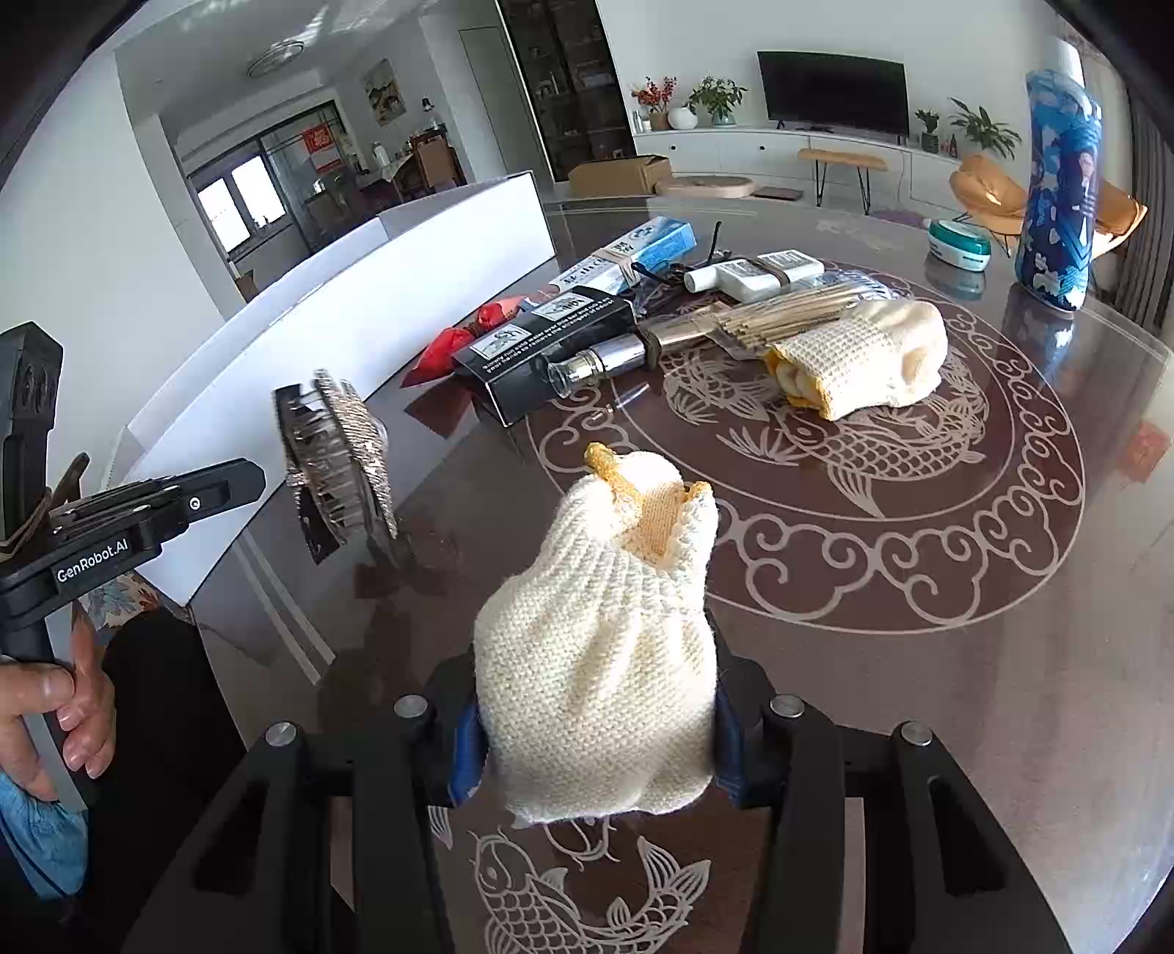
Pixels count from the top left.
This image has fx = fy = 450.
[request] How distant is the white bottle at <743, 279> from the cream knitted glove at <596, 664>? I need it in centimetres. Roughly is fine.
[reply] 29
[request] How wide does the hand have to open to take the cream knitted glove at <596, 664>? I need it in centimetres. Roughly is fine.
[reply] 5
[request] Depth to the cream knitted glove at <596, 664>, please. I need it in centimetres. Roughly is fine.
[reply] 8
